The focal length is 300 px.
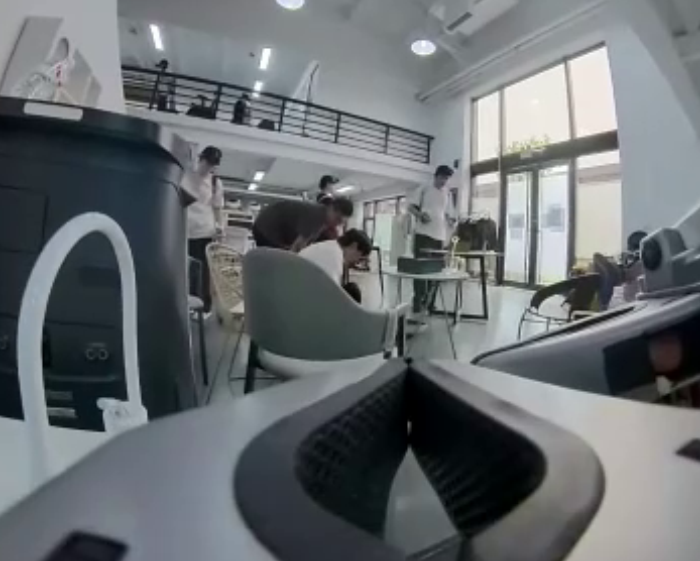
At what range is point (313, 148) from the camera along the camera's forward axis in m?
5.683

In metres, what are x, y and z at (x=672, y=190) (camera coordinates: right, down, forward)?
(3.931, -0.881, 2.376)

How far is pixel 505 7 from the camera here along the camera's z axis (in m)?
3.399

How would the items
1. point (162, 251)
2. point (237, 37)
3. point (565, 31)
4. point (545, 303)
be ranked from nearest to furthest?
point (162, 251)
point (545, 303)
point (565, 31)
point (237, 37)

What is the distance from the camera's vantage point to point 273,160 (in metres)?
5.881

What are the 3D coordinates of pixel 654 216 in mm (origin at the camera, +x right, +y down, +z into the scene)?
(3809, -595, 2649)

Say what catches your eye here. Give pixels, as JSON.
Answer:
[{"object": "faucet", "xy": [33, 331]}]

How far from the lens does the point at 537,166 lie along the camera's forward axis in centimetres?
439.0

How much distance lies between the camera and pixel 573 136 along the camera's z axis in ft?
12.137

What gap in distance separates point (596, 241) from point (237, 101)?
687.8cm

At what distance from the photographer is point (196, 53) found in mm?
4637

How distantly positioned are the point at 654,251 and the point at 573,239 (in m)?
5.157

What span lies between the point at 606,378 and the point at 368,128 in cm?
673.6

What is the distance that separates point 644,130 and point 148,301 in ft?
16.522

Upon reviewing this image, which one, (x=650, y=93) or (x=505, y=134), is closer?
(x=650, y=93)

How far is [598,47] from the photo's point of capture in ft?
9.386

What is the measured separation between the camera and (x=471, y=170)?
5.718 metres

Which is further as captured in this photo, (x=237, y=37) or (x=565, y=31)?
(x=237, y=37)
